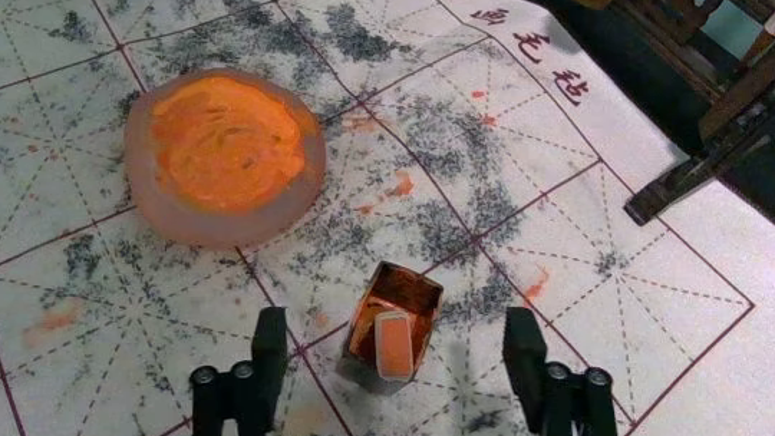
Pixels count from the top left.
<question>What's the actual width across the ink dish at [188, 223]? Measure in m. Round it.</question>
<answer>I'd put it at 0.09 metres.</answer>
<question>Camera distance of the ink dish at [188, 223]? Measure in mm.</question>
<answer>It's 248 millimetres away.</answer>
